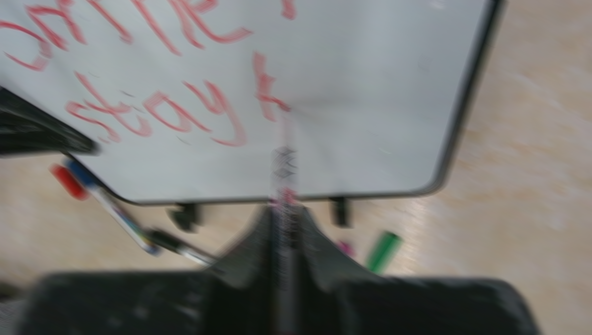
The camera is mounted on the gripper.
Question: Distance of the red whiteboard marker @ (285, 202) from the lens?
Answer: 12.7 cm

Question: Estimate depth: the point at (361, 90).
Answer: 16.5 cm

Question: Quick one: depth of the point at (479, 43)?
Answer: 13.8 cm

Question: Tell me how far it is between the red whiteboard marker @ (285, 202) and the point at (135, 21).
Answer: 11.6 cm

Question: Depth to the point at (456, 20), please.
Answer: 13.0 cm

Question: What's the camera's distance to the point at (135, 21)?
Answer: 14.7 cm

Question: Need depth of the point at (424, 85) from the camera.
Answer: 15.9 cm

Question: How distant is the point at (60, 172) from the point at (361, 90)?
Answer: 34.4 cm

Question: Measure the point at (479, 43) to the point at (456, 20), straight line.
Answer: 1.8 cm

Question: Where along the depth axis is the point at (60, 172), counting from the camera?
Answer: 33.1 cm

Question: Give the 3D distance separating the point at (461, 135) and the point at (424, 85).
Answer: 13.0 cm

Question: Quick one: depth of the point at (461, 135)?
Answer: 26.3 cm

